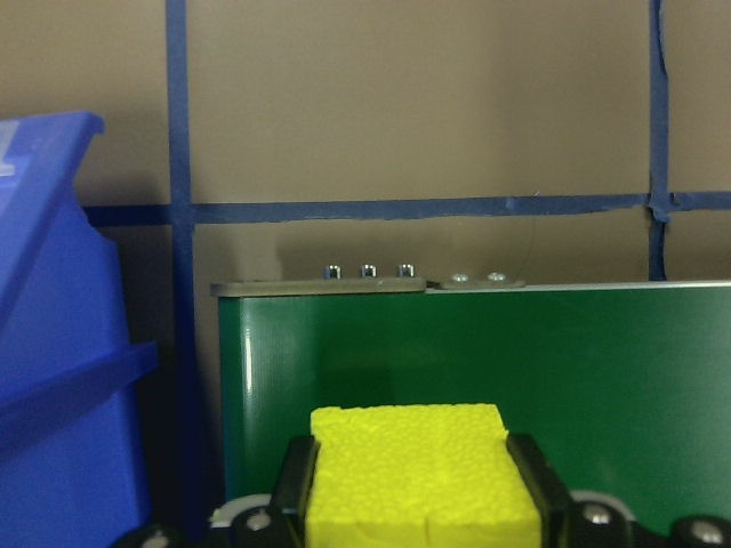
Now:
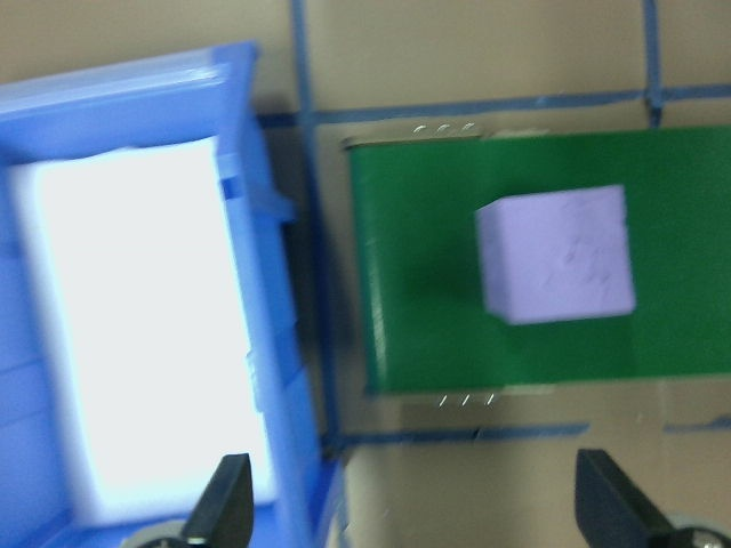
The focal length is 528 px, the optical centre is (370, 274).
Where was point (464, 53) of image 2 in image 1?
[405, 134]
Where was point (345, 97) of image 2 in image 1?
[237, 187]
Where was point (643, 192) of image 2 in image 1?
[654, 376]
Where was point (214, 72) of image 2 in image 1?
[8, 169]
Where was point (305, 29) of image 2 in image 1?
[181, 87]
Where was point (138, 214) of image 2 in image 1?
out of view
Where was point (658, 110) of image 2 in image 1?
[662, 224]
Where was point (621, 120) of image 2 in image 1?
[614, 236]
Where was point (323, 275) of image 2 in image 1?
[201, 435]
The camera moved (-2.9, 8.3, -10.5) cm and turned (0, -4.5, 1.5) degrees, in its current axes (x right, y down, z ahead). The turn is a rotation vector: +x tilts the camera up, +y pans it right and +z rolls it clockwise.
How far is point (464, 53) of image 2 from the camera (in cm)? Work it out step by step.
Same point in image 1: (405, 134)
Lens distortion: small
Corrected for the turn = (405, 134) rotated by (0, 4.5, -1.5) degrees = (443, 131)
Shift in y = 131 - 53 = 78 px
Pixels from centre = 131 - 274 = -143 px
Depth = (focal length * move down - pixels from centre * move ahead) / shift = (528 * 8.3 - (-143) * (-10.5)) / 78 = (4382.4 - 1501.5) / 78 = 2880.9 / 78 = 36.9 cm
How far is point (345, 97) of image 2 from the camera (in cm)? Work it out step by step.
Same point in image 1: (237, 187)
Lens distortion: small
Corrected for the turn = (237, 187) rotated by (0, 4.5, -1.5) degrees = (278, 191)
Shift in y = 191 - 97 = 94 px
Pixels from centre = 191 - 274 = -83 px
Depth = (focal length * move down - pixels from centre * move ahead) / shift = (528 * 8.3 - (-83) * (-10.5)) / 94 = (4382.4 - 871.5) / 94 = 3510.9 / 94 = 37.4 cm
